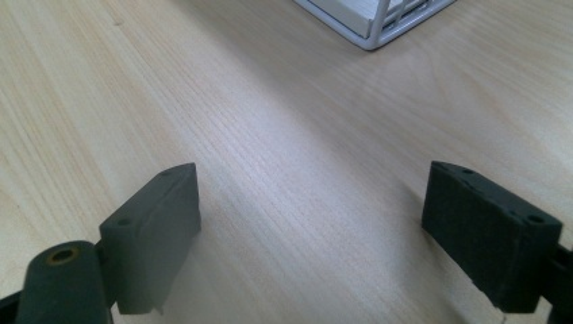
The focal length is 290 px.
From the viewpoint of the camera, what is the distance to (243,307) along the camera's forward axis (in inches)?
3.51

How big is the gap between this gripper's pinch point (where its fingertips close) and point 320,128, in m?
0.02

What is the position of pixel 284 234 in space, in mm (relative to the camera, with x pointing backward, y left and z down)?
(-100, 1, 25)

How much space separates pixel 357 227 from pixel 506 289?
45mm

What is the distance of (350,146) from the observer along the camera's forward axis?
11.7cm

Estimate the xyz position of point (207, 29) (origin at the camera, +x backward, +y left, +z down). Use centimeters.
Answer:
(-15.2, 4.1, -6.9)

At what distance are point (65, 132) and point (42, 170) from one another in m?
0.02

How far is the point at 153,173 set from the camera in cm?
11.2

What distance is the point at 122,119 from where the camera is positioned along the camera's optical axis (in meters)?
0.12

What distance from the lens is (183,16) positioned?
157 mm

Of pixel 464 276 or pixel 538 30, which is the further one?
pixel 538 30

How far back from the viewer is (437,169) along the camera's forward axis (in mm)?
83

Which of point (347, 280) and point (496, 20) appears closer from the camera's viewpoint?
point (347, 280)

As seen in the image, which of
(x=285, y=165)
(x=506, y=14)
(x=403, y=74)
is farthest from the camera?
(x=506, y=14)

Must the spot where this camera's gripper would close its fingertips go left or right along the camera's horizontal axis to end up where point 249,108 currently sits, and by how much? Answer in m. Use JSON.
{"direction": "left", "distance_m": 0.025}

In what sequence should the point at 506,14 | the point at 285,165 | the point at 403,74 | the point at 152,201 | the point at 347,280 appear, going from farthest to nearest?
the point at 506,14 > the point at 403,74 > the point at 285,165 > the point at 347,280 > the point at 152,201

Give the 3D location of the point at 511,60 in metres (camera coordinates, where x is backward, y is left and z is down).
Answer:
(-0.140, -0.108, -0.049)

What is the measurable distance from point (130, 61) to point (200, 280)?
0.360ft

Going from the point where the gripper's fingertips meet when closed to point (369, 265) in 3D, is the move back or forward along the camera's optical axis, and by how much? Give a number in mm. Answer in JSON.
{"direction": "back", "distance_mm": 17}

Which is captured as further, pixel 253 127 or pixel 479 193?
pixel 253 127

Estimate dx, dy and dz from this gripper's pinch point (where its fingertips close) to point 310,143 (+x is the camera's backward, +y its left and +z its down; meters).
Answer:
(-0.006, -0.001, -0.014)

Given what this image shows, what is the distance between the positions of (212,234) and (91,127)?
72 millimetres

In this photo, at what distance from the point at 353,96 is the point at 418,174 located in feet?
0.14

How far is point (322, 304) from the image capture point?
90 millimetres

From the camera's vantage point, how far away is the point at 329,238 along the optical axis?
0.10 meters

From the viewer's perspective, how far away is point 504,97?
129 mm
